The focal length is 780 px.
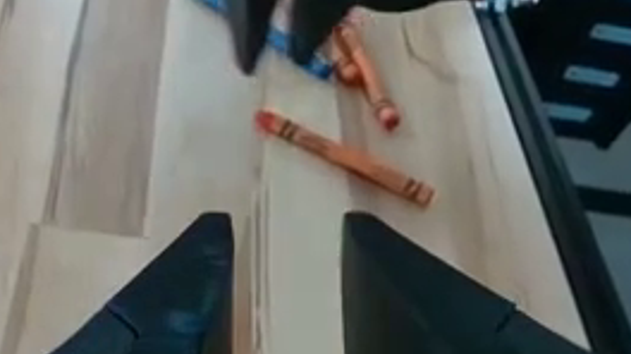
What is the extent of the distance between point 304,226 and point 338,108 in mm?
79

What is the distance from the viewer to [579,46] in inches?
25.15

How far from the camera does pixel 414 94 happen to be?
16.16 inches

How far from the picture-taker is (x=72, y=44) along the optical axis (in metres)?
0.364

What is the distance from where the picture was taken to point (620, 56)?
648mm

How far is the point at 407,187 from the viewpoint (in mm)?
360

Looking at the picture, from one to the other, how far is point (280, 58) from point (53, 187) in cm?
14.4

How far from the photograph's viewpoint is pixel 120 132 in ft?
1.101

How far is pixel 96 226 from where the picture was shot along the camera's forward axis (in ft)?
0.986

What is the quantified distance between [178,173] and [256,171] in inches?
1.41

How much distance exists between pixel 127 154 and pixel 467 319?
27.1 centimetres

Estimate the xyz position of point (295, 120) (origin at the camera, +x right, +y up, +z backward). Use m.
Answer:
(-0.011, 0.027, -0.373)

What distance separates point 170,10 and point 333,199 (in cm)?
14.1

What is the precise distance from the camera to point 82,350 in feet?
0.214

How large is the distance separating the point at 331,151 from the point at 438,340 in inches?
11.39

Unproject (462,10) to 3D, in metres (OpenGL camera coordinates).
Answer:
(0.087, 0.101, -0.476)

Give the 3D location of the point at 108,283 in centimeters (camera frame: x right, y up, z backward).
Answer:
(-7.8, -4.0, -28.6)

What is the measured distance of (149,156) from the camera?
1.088ft
